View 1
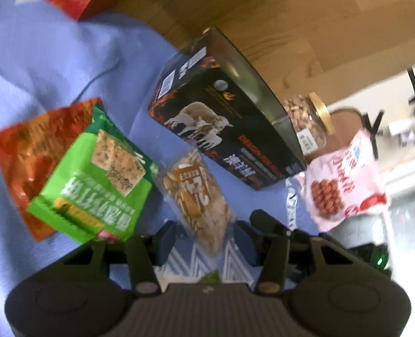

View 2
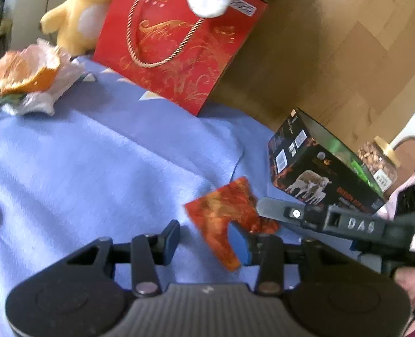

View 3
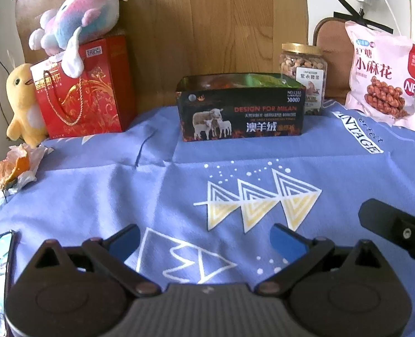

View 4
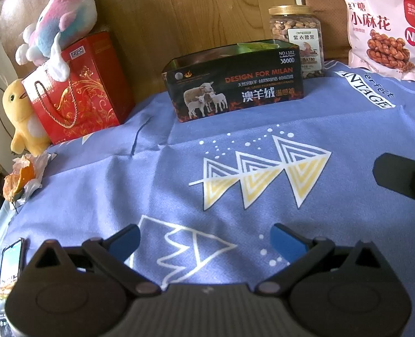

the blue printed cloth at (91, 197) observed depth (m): 0.232
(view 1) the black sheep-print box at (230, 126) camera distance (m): 0.199
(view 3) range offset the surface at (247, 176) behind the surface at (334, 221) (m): 0.065
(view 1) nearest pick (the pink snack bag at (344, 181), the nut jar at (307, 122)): nut jar
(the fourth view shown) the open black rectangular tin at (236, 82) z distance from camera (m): 0.270
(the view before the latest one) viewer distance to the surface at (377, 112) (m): 0.358
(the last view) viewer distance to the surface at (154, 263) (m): 0.152
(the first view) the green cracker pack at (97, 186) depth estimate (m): 0.099
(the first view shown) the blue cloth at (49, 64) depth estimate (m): 0.113
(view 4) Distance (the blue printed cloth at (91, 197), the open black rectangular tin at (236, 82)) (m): 0.248
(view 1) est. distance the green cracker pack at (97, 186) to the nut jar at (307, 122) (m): 0.332
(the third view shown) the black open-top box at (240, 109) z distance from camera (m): 0.297
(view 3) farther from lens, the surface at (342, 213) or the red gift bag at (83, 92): red gift bag at (83, 92)
